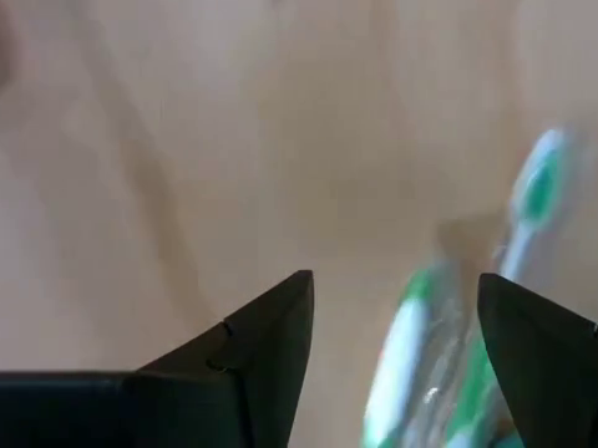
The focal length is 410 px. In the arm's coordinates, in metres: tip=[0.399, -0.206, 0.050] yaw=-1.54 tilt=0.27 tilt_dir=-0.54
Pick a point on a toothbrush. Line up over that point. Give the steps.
Toothbrush: pixel (538, 187)
Spot straight below the gripper: (374, 268)
Offset right in the picture ≈ 0.060 m
Offset up in the picture ≈ 0.028 m
Picture right, in the arm's axes = (cos(yaw), sin(yaw)) = (cos(-1.54), sin(-1.54)) = (0.031, -1.000)
Picture up, in the arm's axes = (-sin(yaw), cos(yaw)) = (1.000, 0.031)
Move = offset right × picture right + offset up × picture up = 0.060 × (0.031, -1.000) + 0.028 × (1.000, 0.031) = (0.030, -0.059) m
Target = tip + move = (0.399, -0.206) + (0.030, -0.059) = (0.429, -0.265) m
Distance to move = √(0.030² + (-0.059)²) = 0.066 m
Lined up already (within 0.02 m)? 0.066 ≥ 0.02, so no
